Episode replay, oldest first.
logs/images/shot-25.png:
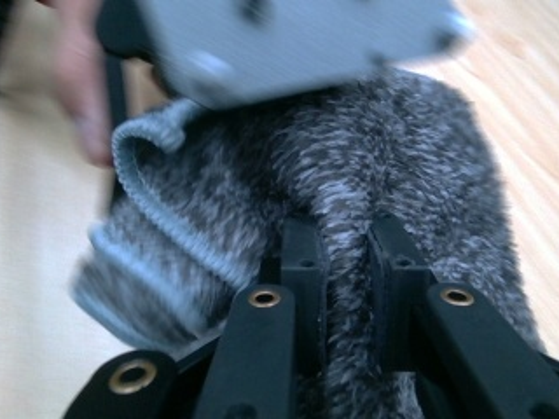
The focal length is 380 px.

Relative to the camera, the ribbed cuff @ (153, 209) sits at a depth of 4 inches.
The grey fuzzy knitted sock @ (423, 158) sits 4 inches from the camera.
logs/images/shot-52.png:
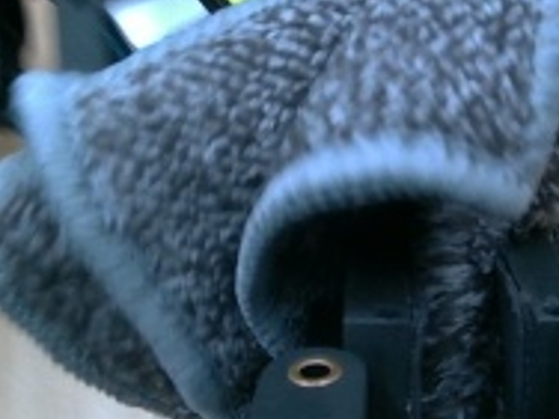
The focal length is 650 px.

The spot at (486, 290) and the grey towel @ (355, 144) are 1 inch apart.
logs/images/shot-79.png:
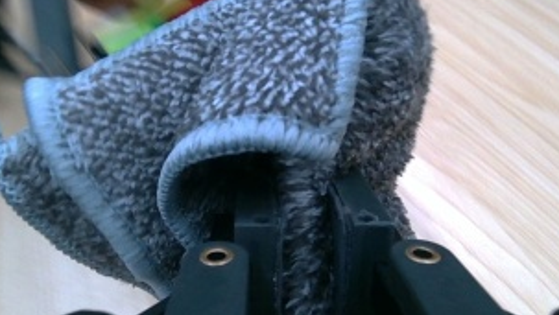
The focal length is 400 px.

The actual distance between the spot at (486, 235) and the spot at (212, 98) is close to 7 inches.
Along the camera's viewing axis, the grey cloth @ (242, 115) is 3 inches out.
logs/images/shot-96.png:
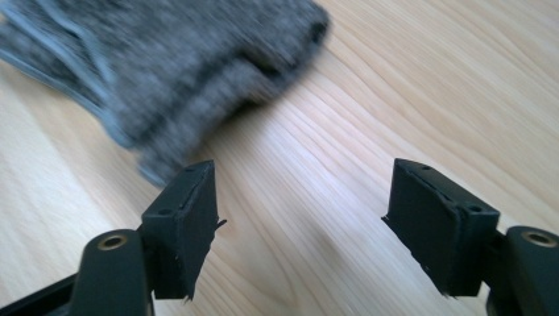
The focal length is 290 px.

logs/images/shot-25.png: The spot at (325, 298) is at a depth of 3 inches.
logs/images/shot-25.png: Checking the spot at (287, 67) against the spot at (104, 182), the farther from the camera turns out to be the spot at (104, 182).
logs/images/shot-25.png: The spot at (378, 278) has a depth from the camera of 3 inches.
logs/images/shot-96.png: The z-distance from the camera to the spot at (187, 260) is 3 inches.
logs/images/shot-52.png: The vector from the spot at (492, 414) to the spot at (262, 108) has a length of 2 inches.
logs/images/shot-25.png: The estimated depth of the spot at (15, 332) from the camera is 7 inches.
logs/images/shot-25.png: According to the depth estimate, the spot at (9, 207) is 8 inches from the camera.
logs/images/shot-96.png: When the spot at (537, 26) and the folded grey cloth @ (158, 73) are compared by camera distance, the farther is the spot at (537, 26).
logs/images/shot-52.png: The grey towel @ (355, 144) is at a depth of 3 inches.
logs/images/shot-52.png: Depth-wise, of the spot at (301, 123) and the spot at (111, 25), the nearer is the spot at (301, 123).
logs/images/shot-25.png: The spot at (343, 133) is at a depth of 4 inches.
